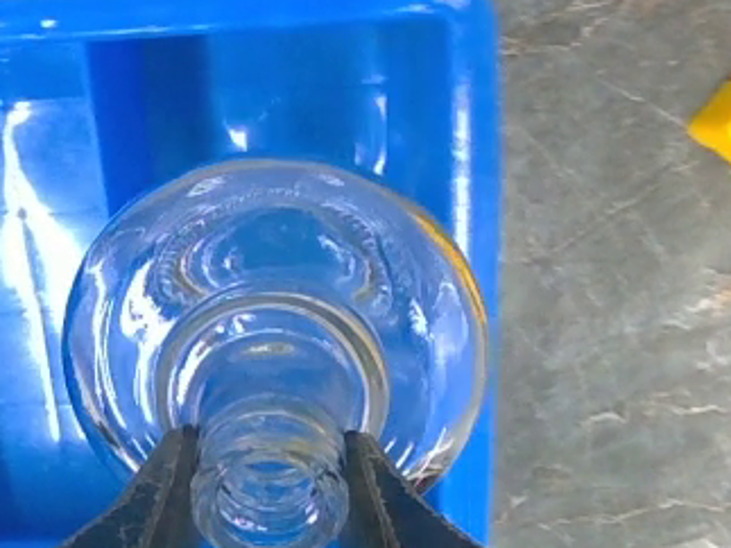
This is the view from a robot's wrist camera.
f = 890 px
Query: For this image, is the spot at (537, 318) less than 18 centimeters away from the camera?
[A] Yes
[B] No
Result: B
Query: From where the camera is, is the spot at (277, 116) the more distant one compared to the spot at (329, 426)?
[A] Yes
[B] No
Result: A
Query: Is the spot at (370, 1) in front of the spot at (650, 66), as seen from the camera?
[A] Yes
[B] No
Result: A
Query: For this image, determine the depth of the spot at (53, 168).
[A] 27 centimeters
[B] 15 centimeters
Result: A
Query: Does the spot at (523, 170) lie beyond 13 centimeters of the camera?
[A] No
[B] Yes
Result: B
